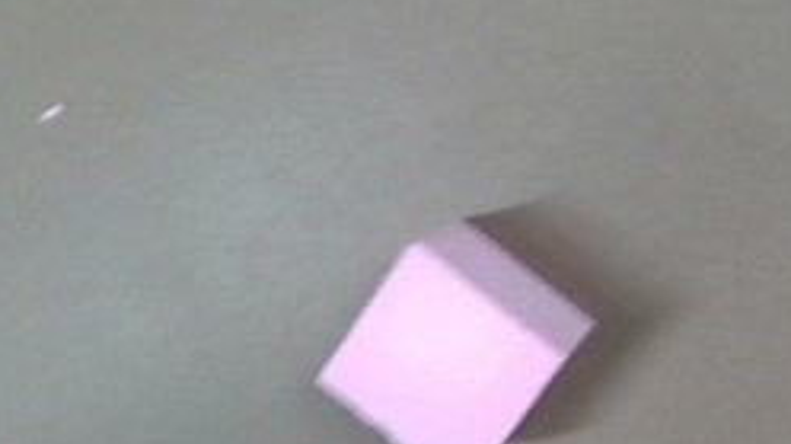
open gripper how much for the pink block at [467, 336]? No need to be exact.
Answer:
6 cm
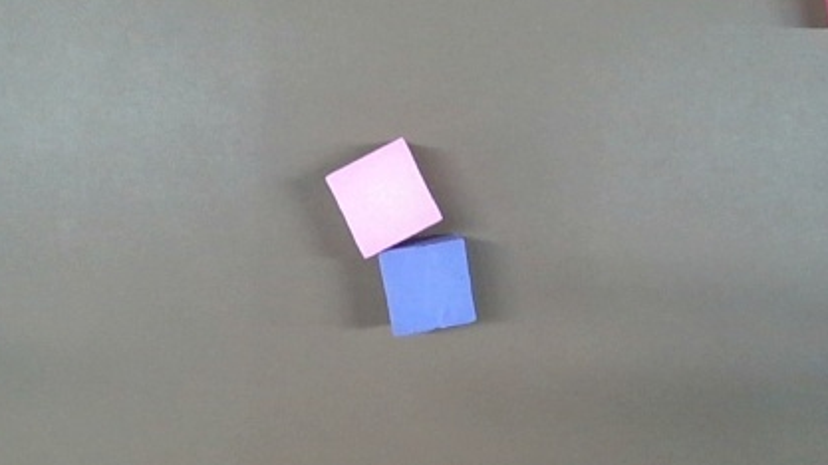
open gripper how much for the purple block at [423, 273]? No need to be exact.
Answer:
6 cm
